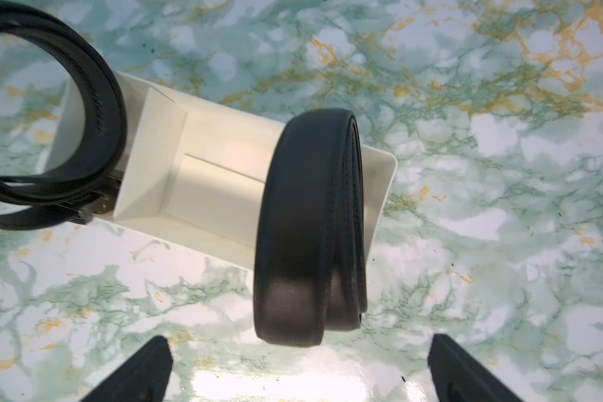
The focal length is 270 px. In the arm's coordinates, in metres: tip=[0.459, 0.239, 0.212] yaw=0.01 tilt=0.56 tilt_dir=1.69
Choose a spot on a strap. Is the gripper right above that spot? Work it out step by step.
Strap: pixel (308, 264)
Spot straight below the gripper: (298, 319)
Error right in the image ≈ 0.004 m
Error up in the image ≈ 0.025 m
Image right, in the arm's axes = (cos(yaw), sin(yaw)) = (cos(0.01), sin(0.01)) = (1.000, 0.010)
Image up, in the arm's axes = (-sin(yaw), cos(yaw)) = (-0.010, 1.000)
Move = error right * image right + error up * image up = 0.004 * (1.000, 0.010) + 0.025 * (-0.010, 1.000) = (0.004, 0.025) m
Goal = tip + move = (0.459, 0.239) + (0.004, 0.025) = (0.463, 0.264) m
Distance to move = sqrt(0.004^2 + 0.025^2) = 0.025 m
Lined up (within 0.02 m)? 0.025 >= 0.02, so no
